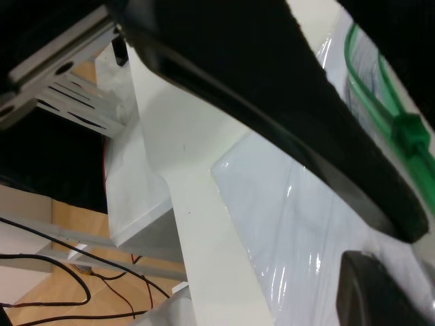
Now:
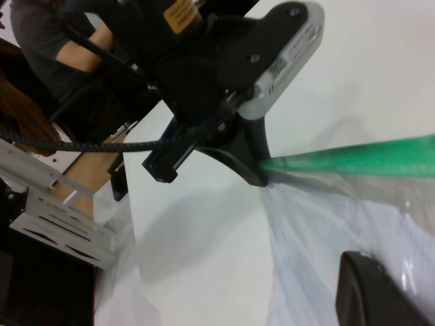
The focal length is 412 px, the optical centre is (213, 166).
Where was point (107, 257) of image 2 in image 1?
[114, 126]
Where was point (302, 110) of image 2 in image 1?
out of view
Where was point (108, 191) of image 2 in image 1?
[110, 56]
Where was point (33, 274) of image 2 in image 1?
[38, 142]
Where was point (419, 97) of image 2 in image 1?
out of view
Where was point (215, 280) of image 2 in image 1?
[228, 151]
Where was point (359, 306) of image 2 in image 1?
on the gripper
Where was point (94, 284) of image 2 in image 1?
[102, 152]
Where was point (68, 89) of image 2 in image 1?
out of view
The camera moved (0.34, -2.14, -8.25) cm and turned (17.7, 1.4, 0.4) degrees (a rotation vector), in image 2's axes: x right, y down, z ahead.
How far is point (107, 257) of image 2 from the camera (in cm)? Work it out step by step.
Match in image 1: (114, 126)
Lens distortion: small
With the camera's turn undone = (114, 126) rotated by (-17.7, -1.4, -0.4) degrees = (101, 256)
Shift in x = 101 − 107 = -6 px, too small to triangulate
Depth by eye ≈ 122.0 cm
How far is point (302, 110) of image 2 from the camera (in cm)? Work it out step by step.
Match in image 1: out of view, so can't triangulate
Depth by eye ≈ 46.8 cm
